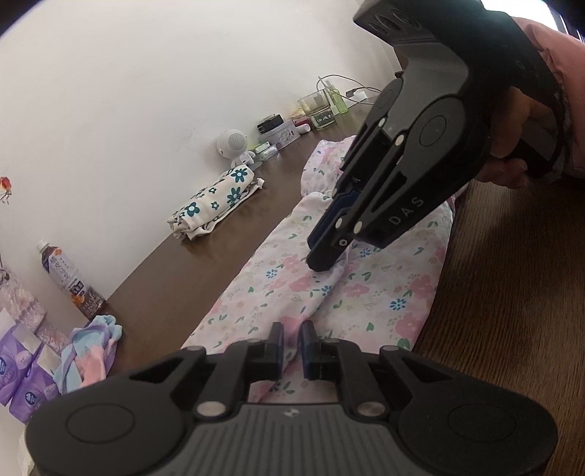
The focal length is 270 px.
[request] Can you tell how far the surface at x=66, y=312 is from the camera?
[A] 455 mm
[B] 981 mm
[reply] [A] 455 mm
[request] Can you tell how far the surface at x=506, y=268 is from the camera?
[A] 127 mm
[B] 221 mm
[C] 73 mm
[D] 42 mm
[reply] [A] 127 mm
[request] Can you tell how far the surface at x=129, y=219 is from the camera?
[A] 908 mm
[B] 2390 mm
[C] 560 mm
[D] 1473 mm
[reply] [C] 560 mm
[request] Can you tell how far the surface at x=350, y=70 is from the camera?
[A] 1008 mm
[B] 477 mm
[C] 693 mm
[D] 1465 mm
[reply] [A] 1008 mm
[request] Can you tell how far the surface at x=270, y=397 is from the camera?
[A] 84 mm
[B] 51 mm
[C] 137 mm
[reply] [C] 137 mm
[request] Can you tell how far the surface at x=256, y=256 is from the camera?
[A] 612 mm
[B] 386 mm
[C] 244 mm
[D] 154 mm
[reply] [C] 244 mm
